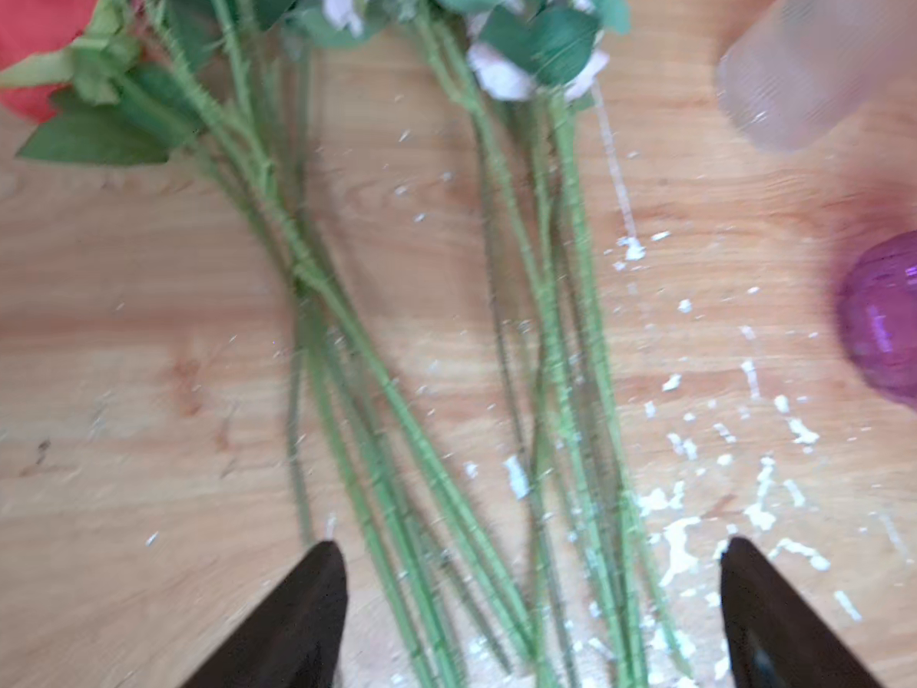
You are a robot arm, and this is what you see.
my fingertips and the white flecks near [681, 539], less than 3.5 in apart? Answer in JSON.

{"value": false}

